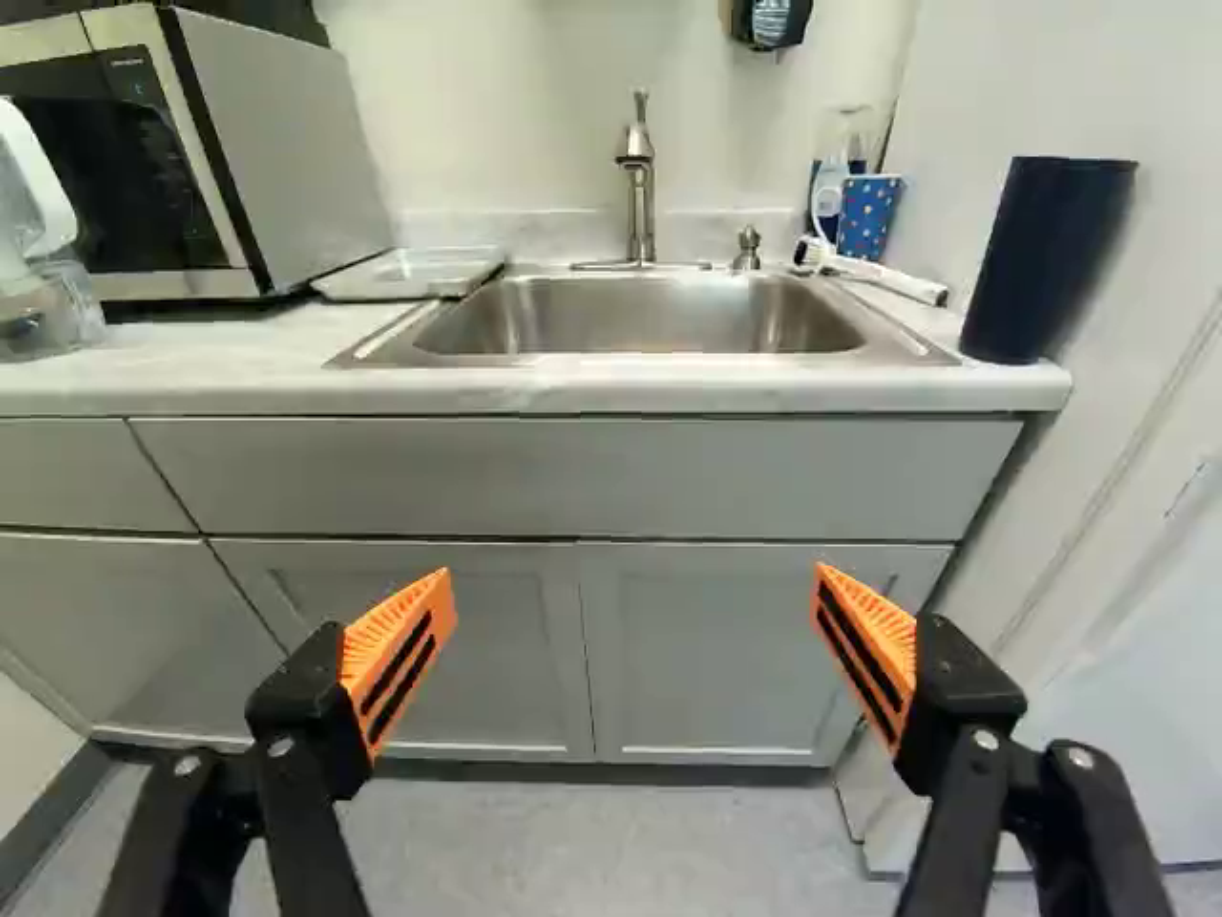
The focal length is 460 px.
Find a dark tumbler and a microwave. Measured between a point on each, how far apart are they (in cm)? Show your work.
Dark tumbler: at (1062, 209), depth ~ 35.3 cm
Microwave: at (201, 138), depth ~ 48.4 cm
Offset in the image plane ~ 83.0 cm
Depth offset = 48.4 - 35.3 = 13.1 cm
Distance = sqrt(offset in the image plane**2 + depth offset**2) = sqrt(83.0**2 + 13.1**2) = 84.0 cm
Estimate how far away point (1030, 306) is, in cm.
39.9
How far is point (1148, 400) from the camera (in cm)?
34.8
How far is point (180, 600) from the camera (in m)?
0.621
